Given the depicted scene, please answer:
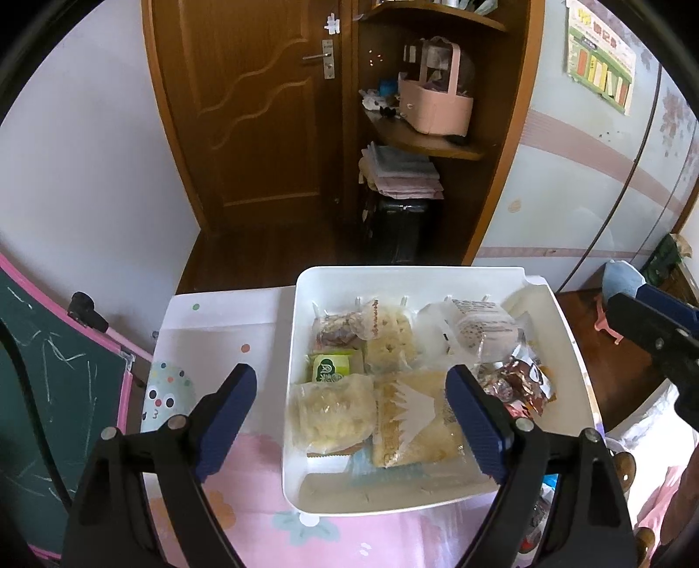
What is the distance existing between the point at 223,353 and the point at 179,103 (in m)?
1.23

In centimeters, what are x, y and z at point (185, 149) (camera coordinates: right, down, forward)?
(-80.4, -72.4, 100.4)

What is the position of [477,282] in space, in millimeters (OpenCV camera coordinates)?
(163, -18, 309)

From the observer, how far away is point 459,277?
0.991ft

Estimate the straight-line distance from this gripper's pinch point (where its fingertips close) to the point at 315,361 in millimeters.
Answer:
159

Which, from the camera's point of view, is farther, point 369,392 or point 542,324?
point 542,324

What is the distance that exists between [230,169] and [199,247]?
474 millimetres

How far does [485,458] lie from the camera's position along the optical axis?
0.07 m

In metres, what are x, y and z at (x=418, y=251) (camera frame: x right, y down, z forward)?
(0.322, -0.204, 1.177)

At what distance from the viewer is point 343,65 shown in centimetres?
79.8

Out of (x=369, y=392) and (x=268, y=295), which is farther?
(x=268, y=295)

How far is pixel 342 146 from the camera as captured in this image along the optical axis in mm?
1134

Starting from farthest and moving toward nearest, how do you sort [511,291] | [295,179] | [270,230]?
1. [270,230]
2. [295,179]
3. [511,291]

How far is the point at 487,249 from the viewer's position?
879 millimetres

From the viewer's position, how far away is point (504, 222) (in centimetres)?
77.7

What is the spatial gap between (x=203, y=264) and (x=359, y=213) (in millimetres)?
884

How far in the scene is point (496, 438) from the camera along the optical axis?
0.209 feet

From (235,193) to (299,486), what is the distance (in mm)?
1409

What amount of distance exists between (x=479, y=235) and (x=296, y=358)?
77.8 centimetres

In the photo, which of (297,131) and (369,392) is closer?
(369,392)

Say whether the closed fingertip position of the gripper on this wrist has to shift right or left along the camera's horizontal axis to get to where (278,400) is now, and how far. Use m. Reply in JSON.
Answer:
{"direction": "left", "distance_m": 0.079}

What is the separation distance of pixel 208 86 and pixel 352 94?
642 millimetres

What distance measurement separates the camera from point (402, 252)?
1180 millimetres

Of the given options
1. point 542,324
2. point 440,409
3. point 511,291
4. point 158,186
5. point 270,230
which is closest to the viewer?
point 440,409

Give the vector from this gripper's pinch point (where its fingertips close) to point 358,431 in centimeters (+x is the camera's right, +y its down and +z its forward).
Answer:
(1.1, 8.9, 9.3)

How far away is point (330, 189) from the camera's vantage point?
1330mm

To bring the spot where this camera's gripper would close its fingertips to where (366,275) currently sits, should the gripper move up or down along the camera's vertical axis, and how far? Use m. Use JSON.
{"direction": "up", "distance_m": 0.057}
